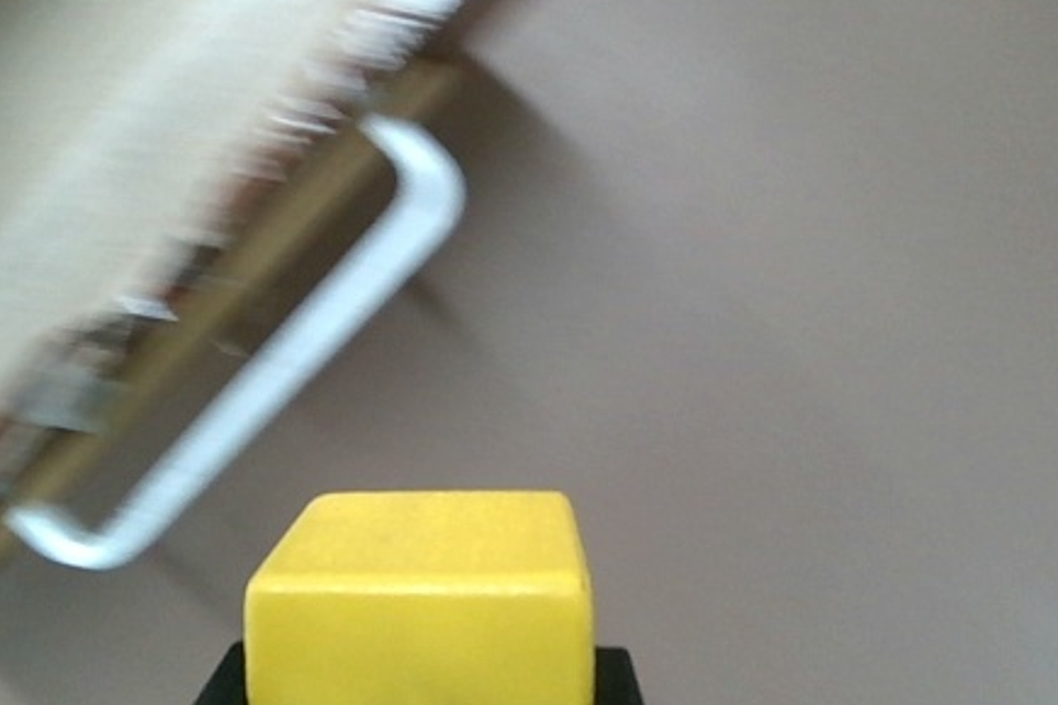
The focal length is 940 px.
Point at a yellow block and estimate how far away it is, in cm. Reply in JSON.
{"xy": [419, 625], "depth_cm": 12.9}
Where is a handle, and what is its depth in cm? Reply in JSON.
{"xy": [424, 207], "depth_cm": 27.1}
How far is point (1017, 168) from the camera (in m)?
0.412
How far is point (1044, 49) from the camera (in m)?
0.411
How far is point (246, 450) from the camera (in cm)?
43.1
